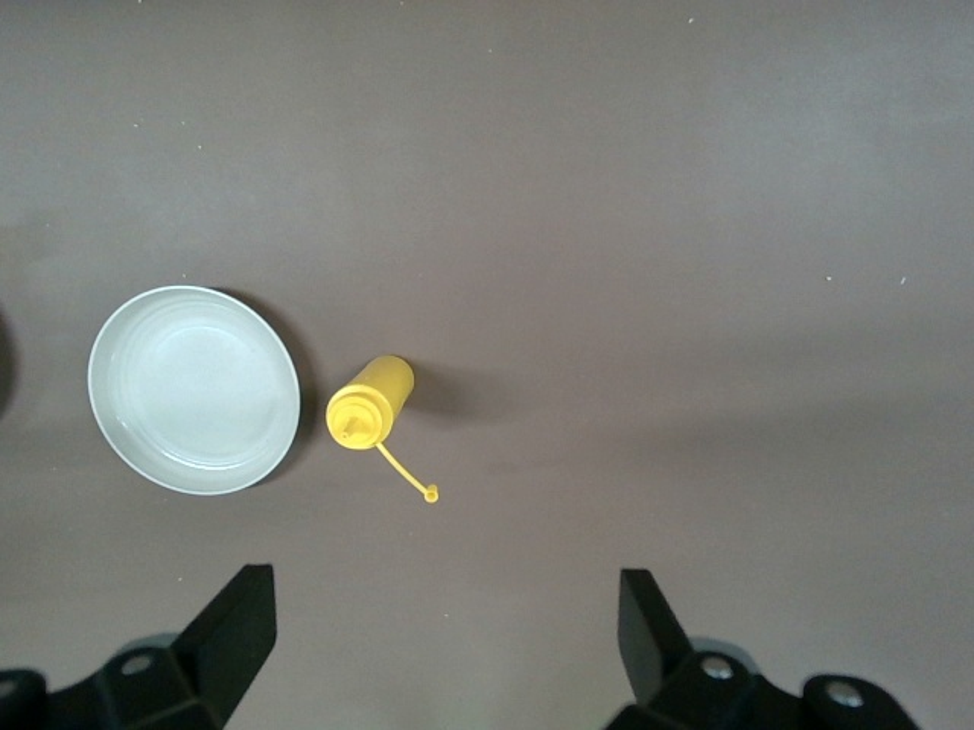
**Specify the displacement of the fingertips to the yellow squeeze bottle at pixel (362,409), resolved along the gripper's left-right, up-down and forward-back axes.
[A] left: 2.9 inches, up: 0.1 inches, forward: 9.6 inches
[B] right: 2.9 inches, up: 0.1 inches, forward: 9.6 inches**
A

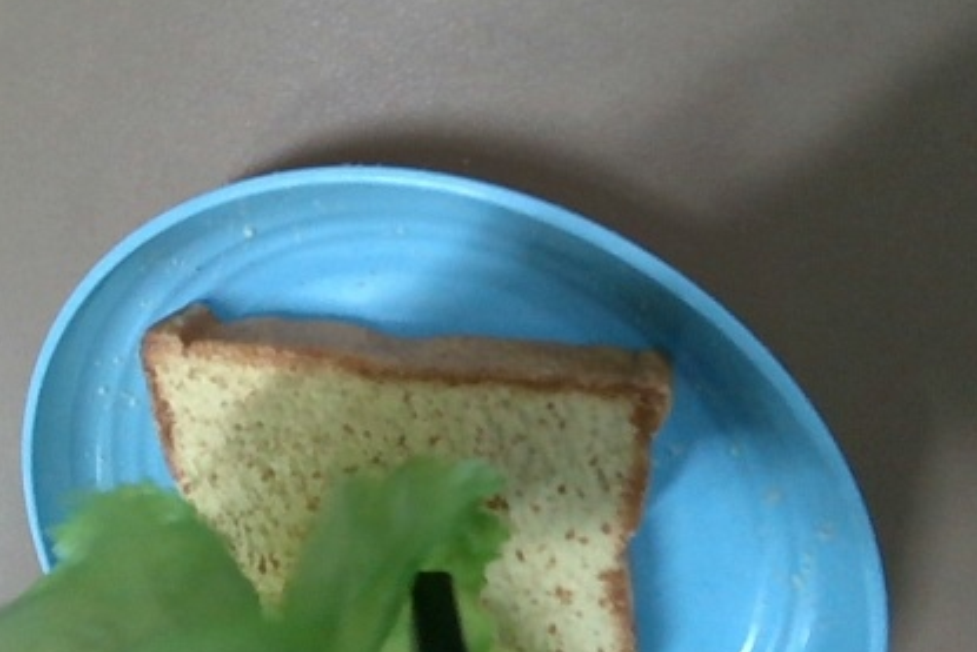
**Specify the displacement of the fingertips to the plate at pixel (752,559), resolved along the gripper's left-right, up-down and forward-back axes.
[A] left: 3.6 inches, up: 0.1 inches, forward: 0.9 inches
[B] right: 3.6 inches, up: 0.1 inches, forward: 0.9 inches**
B

